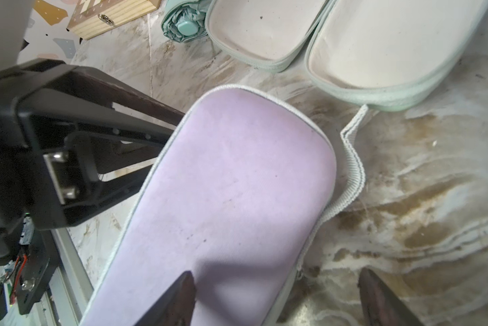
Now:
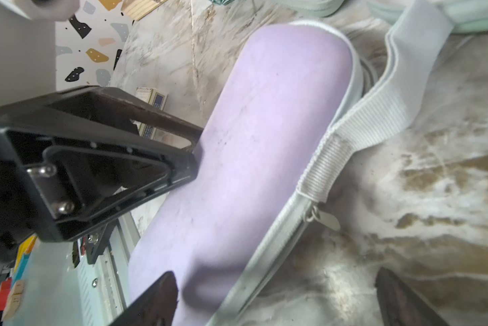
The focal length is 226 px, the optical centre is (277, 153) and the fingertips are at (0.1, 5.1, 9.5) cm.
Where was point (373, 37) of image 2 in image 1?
[314, 97]
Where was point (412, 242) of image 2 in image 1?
[345, 272]
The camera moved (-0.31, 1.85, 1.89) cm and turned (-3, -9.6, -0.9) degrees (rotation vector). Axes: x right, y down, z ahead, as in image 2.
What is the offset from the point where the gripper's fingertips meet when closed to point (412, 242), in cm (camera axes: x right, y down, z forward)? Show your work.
Same point in image 1: (345, 272)
Lens distortion: small
Without the rotation = (345, 272) rotated by (3, 9.6, 0.9) degrees = (384, 266)
Shift in x = 384 - 412 = -28 px
Pixels from centre = 384 - 277 = 107 px
Depth = (focal length × move right - pixels from centre × move ahead) / shift = (226 × (-0.31) - 107 × 1.89) / (-28) = (-70.06 - 202.23) / (-28) = -272.29 / (-28) = 9.7 cm
Right of the camera ≈ 5.8 cm
Down from the camera ≈ 3.6 cm
From the fingertips = (right, down, depth) - fingertips = (5.8, 3.6, 9.7) - (0.1, 5.1, 9.5) = (5.7, -1.5, 0.2) cm
Between the fingers? no
